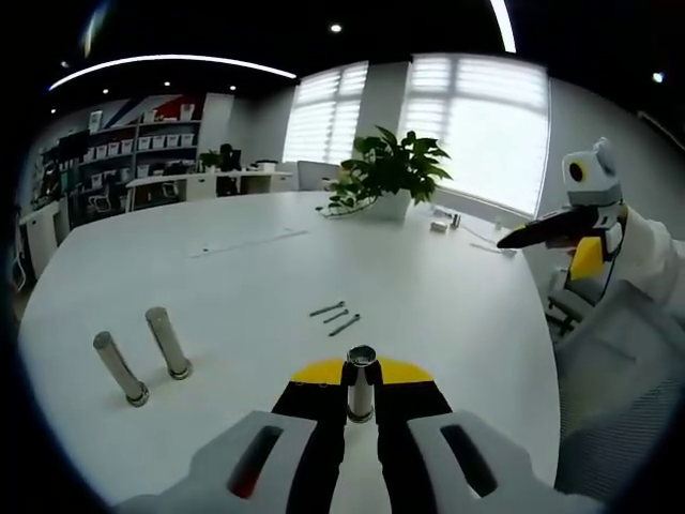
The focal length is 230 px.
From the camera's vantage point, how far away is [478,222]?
4.563ft

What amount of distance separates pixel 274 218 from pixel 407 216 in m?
0.596

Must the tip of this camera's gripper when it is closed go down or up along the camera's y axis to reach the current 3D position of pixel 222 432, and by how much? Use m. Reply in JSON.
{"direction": "down", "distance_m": 0.063}

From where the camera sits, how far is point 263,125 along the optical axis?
396.0 cm

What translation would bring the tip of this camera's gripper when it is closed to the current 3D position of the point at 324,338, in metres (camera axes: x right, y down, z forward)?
(-0.038, 0.022, 0.111)

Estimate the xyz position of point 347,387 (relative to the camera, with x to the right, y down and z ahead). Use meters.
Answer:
(-0.004, 0.052, 0.084)

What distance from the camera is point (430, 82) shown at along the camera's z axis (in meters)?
1.967

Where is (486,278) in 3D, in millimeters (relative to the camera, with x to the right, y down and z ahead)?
(293, 39, 457)

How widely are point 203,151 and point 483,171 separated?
499.2 centimetres

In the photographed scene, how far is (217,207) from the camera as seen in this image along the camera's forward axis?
2.217 feet

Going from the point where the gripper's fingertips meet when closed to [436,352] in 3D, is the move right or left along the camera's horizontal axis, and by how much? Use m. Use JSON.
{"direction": "right", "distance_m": 0.084}

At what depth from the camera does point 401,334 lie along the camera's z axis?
0.825 ft

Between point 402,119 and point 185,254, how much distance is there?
8.923 feet

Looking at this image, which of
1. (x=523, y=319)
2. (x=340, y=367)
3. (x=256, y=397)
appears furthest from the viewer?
(x=523, y=319)

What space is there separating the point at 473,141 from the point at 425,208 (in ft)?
4.127

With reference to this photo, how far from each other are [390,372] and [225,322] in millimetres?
202

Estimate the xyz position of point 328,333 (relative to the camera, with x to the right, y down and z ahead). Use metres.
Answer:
(-0.032, 0.077, 0.235)

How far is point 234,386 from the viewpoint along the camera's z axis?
0.147m

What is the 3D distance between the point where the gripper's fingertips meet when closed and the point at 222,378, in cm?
13.1

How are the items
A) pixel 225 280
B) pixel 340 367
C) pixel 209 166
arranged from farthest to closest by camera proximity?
pixel 209 166, pixel 225 280, pixel 340 367

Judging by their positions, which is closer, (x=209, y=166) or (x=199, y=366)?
(x=199, y=366)

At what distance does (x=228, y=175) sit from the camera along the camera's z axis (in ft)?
8.261

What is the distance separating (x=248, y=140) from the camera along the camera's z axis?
4.351m

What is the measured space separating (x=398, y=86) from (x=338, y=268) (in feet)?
9.394

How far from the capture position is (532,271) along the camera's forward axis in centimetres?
177.6

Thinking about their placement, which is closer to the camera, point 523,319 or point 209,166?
point 523,319

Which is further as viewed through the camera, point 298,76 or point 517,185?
point 298,76
